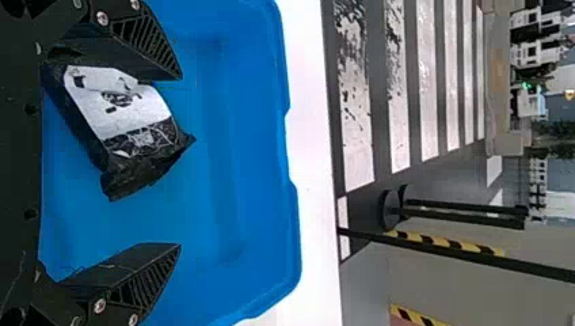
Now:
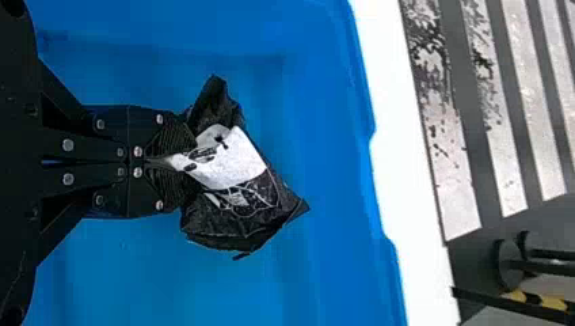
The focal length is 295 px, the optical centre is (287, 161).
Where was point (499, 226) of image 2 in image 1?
[388, 180]
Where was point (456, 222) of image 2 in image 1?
[355, 176]
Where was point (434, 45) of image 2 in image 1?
[355, 15]
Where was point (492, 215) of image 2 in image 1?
[384, 171]
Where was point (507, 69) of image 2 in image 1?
[411, 47]
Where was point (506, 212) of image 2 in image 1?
[394, 169]
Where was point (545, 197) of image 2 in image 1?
[423, 158]
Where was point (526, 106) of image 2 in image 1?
[421, 81]
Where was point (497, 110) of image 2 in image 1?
[398, 83]
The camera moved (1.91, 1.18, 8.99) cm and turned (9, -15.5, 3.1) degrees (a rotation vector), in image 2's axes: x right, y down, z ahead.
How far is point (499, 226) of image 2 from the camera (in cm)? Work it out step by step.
Same point in image 1: (388, 180)
Lens distortion: small
With the camera's turn undone = (388, 180) rotated by (-9, 15.5, -3.1) degrees = (495, 225)
Disparity in x = 495 - 499 = -4 px, too small to triangulate
Depth ≈ 198.8 cm
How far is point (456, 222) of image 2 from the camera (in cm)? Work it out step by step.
Same point in image 1: (355, 176)
Lens distortion: small
With the camera's turn undone = (355, 176) rotated by (-9, 15.5, -3.1) degrees = (452, 221)
Disparity in x = 452 - 456 = -4 px, too small to triangulate
Depth ≈ 172.3 cm
